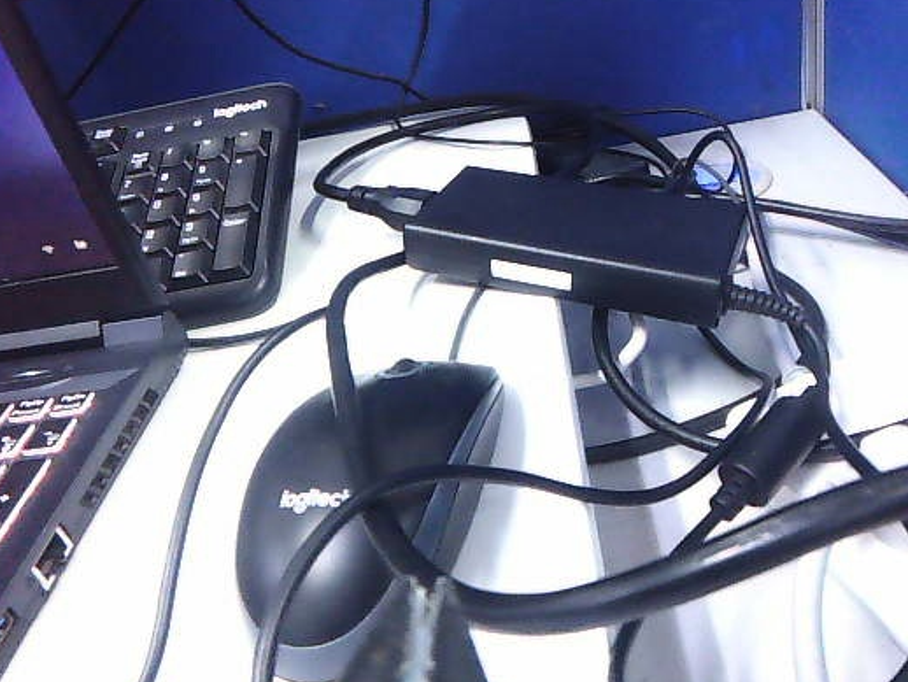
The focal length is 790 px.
Q1. Which is closest to the pincers, the black Logitech mouse at 368,519 or the black power brick at 577,241?
A1. the black Logitech mouse

